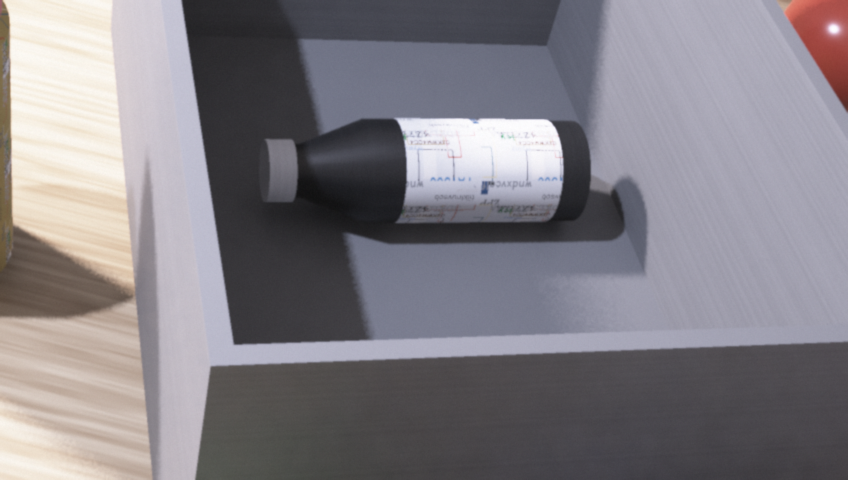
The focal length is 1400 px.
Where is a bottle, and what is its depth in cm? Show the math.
Location: (435, 170)
Endpoints: (259, 170), (590, 170)
Apparent size = 590 - 259 = 331 px
Real size ≈ 16.1 cm
Depth = focal length × real size / apparent size = 1400 × 16.1 / 331 = 68.1 cm
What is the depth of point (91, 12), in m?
0.777
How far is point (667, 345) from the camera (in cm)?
43.8
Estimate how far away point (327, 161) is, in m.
0.661
